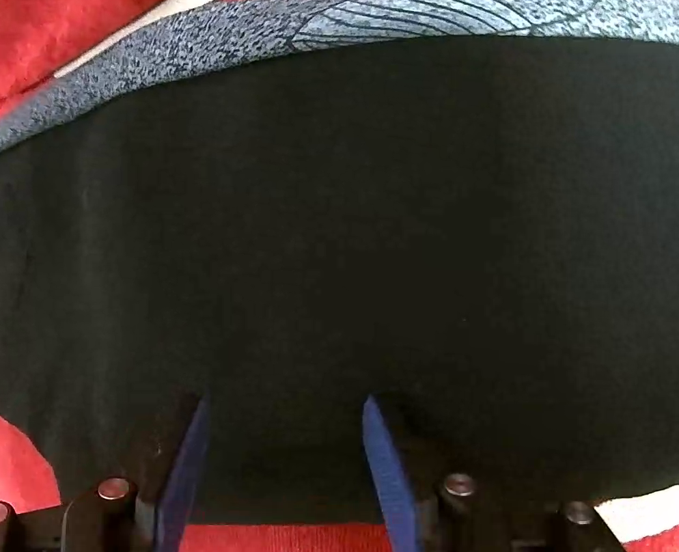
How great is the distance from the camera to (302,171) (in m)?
0.133

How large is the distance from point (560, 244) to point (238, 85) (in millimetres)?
123

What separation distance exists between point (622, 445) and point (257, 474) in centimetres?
11.9

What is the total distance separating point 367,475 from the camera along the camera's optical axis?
11.8cm

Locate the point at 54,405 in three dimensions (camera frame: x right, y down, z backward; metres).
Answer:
(-0.131, 0.060, -0.155)

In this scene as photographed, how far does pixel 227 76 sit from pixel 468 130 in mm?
91

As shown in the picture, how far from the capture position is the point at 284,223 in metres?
0.133

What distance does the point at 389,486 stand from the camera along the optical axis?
0.283 feet

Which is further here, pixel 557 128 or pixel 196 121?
pixel 196 121

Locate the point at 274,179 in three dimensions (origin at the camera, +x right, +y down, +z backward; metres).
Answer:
(-0.021, -0.032, -0.135)

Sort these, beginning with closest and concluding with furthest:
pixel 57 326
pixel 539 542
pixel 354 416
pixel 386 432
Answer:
pixel 539 542, pixel 386 432, pixel 354 416, pixel 57 326

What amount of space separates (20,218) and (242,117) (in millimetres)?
144

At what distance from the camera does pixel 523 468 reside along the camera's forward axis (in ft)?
0.350

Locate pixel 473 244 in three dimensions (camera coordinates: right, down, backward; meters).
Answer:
(0.039, -0.009, -0.118)

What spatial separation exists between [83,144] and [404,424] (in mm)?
181

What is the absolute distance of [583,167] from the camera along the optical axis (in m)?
0.111

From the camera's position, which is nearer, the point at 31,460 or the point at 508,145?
the point at 508,145

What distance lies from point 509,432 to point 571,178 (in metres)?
0.077

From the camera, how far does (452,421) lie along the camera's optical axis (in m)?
0.114

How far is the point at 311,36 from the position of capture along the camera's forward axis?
0.132 metres

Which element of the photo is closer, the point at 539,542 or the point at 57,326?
the point at 539,542

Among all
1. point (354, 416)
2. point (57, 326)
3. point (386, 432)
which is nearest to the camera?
point (386, 432)

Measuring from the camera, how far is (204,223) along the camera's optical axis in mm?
140
